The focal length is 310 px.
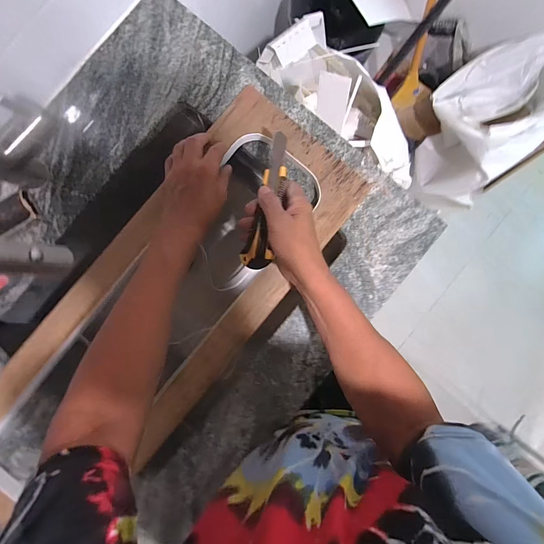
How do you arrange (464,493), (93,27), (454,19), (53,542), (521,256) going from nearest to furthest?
(53,542) < (464,493) < (93,27) < (454,19) < (521,256)

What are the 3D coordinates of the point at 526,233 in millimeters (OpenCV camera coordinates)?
(1077, -167, 1256)

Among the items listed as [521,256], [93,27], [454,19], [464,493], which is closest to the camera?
[464,493]

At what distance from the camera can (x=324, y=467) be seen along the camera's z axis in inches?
14.31

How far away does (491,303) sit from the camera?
1328mm

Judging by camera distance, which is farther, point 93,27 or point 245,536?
point 93,27

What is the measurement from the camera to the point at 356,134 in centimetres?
73.9

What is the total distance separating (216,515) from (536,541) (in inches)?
10.05

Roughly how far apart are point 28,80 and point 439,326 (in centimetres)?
151.0

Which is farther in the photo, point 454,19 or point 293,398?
point 454,19

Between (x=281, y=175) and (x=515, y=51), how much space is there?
3.090 ft

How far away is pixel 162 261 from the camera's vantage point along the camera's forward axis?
0.353 m

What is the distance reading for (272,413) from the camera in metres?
0.477

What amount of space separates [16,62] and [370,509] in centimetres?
65.6

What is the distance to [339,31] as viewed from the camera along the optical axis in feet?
2.771

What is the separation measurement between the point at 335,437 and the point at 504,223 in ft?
4.287

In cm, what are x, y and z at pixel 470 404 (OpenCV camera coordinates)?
(85.4, 56.2, 132.0)

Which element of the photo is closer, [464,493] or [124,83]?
[464,493]

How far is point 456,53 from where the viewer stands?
38.74 inches

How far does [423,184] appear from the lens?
1187mm

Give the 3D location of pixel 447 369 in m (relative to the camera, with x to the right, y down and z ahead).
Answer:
(0.769, 0.420, 1.339)

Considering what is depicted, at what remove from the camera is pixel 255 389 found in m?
0.476

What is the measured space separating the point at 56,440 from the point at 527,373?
1653 millimetres
